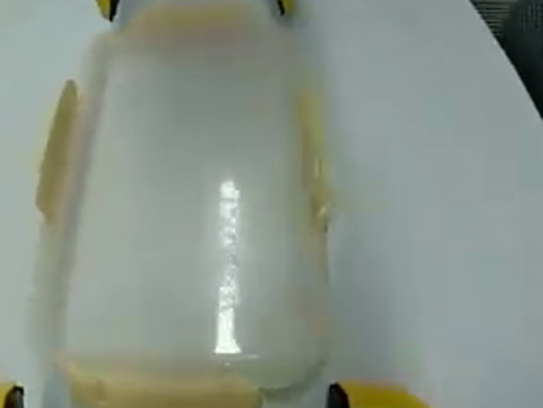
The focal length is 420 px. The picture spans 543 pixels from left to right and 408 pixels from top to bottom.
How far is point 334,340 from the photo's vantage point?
0.14m

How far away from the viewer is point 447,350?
5.51 inches

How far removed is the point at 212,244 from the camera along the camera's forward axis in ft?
0.52

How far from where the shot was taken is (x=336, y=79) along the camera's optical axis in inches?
7.77

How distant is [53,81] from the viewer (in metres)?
0.20

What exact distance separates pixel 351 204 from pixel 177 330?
8.3cm

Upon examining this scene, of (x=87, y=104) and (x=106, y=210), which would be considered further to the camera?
(x=87, y=104)

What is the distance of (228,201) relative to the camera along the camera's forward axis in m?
0.17

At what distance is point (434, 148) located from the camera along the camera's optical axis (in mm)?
180

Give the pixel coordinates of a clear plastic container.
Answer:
[187,210]

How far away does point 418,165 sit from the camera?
175 mm

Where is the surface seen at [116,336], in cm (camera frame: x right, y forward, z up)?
(-5.6, 14.0, -4.9)

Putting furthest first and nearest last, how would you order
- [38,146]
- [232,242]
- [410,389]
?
[38,146], [232,242], [410,389]

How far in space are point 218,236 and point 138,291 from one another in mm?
37

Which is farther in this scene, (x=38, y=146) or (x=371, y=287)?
(x=38, y=146)

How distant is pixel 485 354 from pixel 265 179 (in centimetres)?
11.5

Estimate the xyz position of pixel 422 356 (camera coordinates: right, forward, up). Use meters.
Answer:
(0.057, 0.139, -0.055)

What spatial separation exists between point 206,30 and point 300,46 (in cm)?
5.3

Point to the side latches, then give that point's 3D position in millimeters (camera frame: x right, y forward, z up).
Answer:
(57, 142), at (-102, 179, 30)
